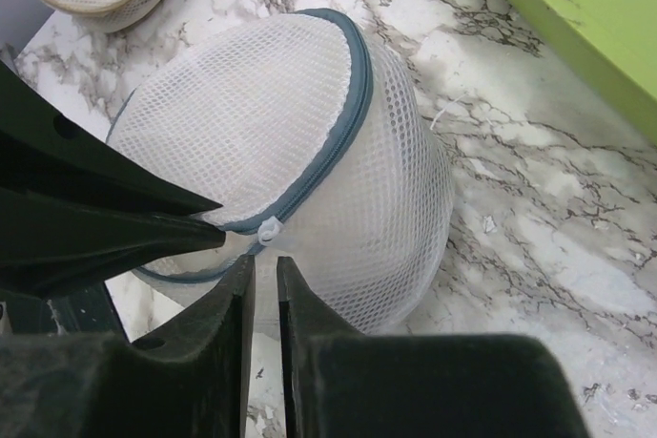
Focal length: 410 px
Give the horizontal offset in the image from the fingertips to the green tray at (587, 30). 143 millimeters to the right
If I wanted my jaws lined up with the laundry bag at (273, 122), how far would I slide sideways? 3 millimeters to the right
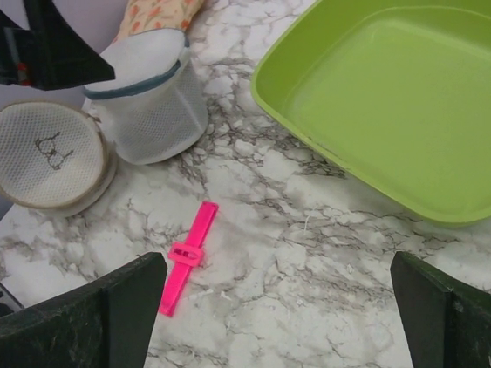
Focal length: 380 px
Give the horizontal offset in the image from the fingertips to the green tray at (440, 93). 198 millimeters to the right
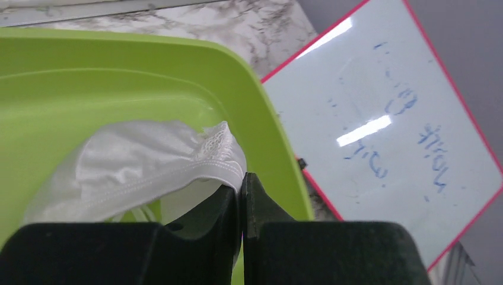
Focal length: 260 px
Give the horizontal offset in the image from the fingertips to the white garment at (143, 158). 74 millimeters to the left
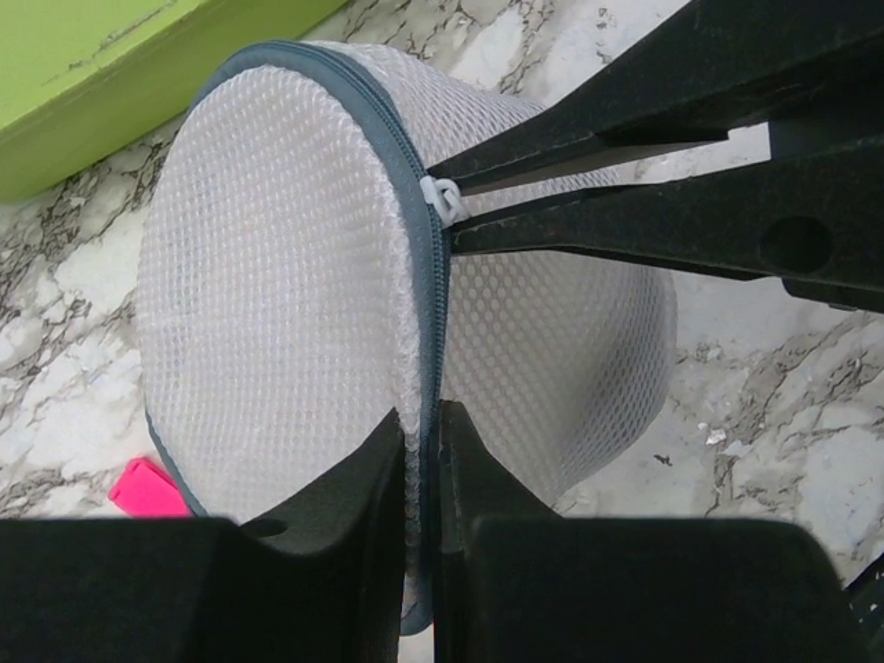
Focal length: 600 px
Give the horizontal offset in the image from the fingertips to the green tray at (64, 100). 148 millimeters to the left
